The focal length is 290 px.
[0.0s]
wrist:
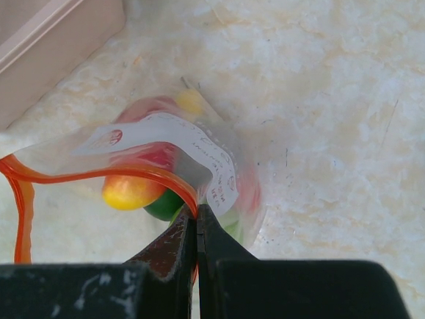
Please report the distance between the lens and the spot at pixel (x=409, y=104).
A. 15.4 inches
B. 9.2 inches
A. 15.4 inches

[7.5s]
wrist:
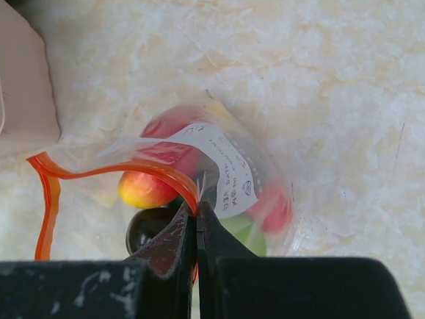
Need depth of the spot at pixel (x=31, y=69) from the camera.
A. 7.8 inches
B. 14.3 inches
B. 14.3 inches

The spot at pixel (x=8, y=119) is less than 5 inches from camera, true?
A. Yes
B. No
B. No

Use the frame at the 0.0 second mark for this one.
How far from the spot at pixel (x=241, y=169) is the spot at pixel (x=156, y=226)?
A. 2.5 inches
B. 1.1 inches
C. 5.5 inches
C. 5.5 inches

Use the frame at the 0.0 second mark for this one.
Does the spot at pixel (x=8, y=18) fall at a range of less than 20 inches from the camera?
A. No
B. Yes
B. Yes

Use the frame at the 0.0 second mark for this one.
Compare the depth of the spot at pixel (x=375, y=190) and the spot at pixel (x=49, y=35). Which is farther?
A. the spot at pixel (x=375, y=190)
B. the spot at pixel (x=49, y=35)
A. the spot at pixel (x=375, y=190)

